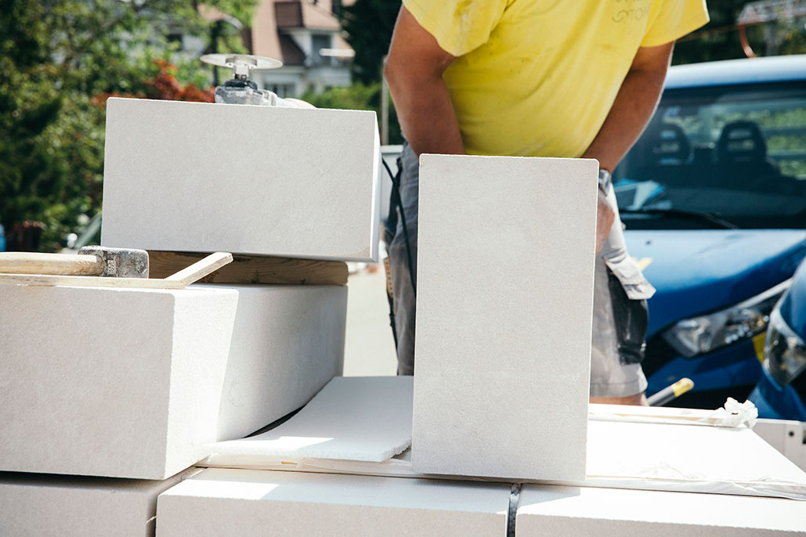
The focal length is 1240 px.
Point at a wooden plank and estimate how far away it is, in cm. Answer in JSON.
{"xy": [254, 270], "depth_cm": 216.0}
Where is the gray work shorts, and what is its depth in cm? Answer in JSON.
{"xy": [607, 307], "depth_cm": 246.4}
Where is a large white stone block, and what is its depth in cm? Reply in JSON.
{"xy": [504, 316], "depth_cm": 174.5}
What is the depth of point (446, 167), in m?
1.740
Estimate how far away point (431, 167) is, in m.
1.742
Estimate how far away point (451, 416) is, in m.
1.766
